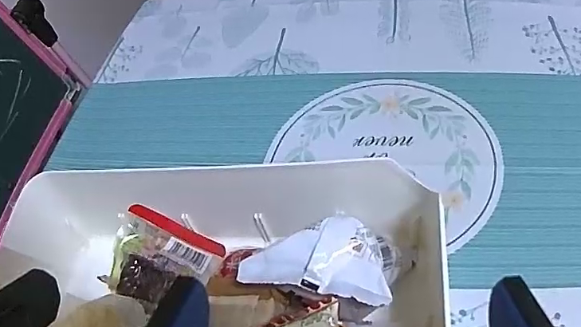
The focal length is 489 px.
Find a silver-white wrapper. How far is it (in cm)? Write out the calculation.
Position in the image: (331, 259)
Edge pixels: (313, 291), (325, 218)
Size in the image = √((325 − 313)² + (291 − 218)²) = 74 px
Actual size ≈ 4.2 cm
Distance = focal length × actual size ÷ size in the image = 489 × 4.2 ÷ 74 = 27.8 cm
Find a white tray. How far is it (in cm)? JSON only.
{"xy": [438, 323], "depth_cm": 23.6}
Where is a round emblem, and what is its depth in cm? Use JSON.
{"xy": [387, 140], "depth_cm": 42.0}
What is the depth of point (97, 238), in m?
0.37
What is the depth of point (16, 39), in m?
0.65
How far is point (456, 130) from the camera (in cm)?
41.6
